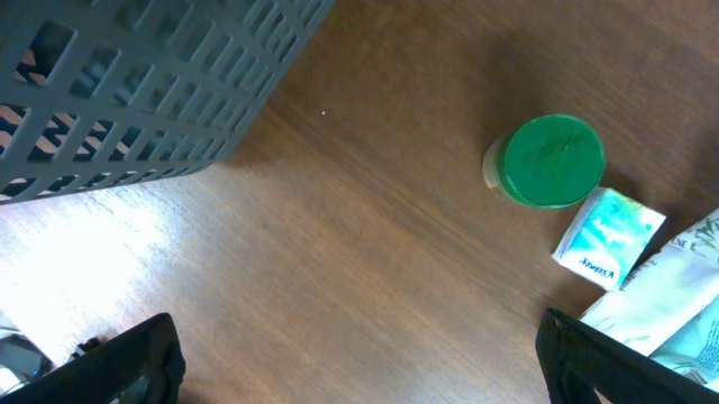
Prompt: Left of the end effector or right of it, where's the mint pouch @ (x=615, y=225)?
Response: My answer: right.

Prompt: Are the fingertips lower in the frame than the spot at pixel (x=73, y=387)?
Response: No.

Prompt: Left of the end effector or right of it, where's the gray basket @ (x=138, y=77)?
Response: My answer: left.

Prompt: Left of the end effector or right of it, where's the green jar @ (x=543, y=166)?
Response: My answer: right.

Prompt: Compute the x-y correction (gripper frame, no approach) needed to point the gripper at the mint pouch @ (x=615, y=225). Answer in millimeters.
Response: The gripper should go 208 millimeters to the right and 74 millimeters down.

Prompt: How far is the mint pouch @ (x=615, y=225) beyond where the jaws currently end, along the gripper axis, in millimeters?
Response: 187 millimeters.

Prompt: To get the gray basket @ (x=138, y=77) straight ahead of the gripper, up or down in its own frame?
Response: The gripper should go up.

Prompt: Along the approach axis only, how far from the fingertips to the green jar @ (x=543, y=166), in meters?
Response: 0.167 meters or so.

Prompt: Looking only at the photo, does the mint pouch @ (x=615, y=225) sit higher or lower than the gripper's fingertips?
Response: The mint pouch @ (x=615, y=225) is higher in the photo.

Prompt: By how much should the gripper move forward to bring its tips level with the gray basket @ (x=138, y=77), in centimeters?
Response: That'd be 12.3 centimeters.

